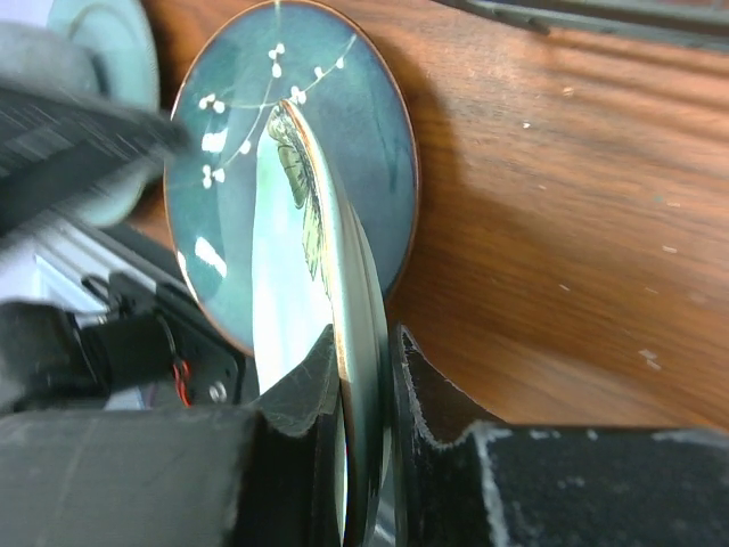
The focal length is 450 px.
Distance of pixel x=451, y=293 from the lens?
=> About 9.6in.
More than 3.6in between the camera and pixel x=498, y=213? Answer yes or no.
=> Yes
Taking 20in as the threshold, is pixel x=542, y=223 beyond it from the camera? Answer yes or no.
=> No
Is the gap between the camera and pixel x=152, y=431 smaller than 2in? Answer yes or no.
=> Yes
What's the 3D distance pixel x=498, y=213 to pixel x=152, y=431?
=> 8.3in or so.
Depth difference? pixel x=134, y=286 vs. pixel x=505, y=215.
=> Pixel x=134, y=286 sits 7.9in further back.
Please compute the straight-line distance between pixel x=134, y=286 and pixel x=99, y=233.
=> My estimate is 3.7in.
